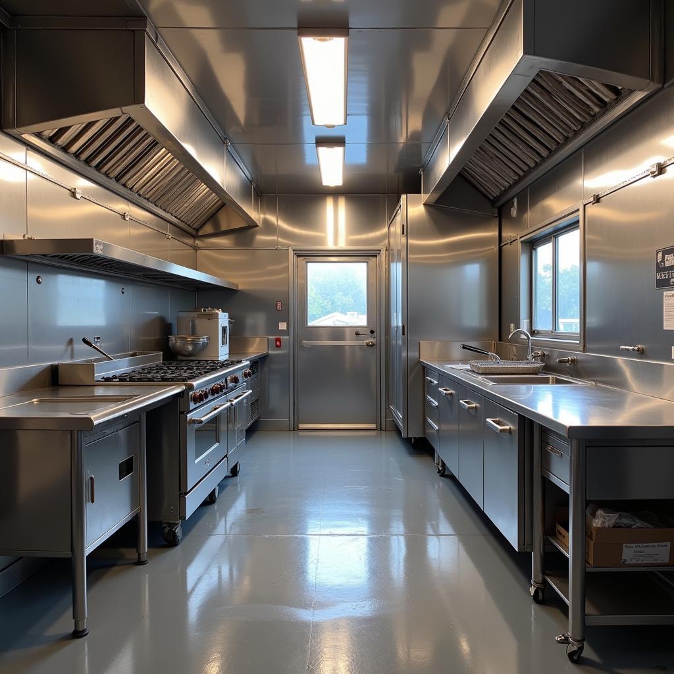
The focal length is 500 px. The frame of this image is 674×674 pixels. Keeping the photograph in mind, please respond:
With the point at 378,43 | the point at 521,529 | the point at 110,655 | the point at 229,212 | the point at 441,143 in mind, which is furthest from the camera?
the point at 229,212

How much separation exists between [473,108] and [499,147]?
892 mm

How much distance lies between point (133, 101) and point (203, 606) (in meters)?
2.34

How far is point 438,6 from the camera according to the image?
244 cm

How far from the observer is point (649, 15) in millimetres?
2301

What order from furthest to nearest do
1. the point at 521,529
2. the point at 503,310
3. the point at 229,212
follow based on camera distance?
the point at 229,212
the point at 503,310
the point at 521,529

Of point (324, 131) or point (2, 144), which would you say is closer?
point (2, 144)

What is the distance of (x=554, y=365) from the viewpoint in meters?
3.46

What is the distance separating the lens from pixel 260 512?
3.27 metres

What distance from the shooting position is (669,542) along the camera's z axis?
1819mm

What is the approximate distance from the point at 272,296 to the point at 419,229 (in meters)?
1.94

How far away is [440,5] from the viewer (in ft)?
7.97

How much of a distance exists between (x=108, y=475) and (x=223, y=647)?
0.86 metres

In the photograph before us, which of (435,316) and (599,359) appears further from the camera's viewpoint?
(435,316)

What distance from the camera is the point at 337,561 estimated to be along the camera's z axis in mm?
2566

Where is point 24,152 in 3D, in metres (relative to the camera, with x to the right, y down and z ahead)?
(-1.60, -0.95, 2.59)

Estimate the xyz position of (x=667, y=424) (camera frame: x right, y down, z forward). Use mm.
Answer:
(1113, 296, 1698)

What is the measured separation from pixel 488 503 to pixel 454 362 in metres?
1.87

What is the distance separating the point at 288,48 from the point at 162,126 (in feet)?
2.72

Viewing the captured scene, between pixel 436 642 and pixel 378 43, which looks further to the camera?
pixel 378 43

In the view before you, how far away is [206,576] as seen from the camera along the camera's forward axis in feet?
7.97

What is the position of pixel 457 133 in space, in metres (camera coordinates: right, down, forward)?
(0.81, -1.36, 3.36)

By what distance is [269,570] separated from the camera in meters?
2.48
